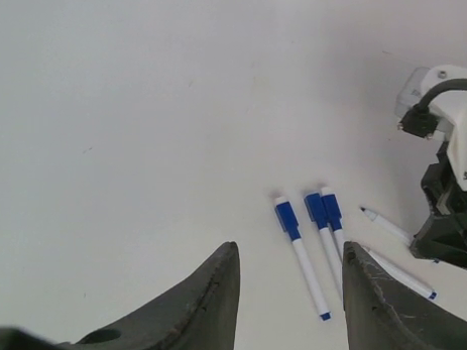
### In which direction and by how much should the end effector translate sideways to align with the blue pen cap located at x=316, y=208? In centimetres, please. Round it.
Right 2 cm.

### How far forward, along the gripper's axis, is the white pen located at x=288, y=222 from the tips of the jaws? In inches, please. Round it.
6 in.

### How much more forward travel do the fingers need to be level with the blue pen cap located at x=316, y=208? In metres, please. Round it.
0.16 m.

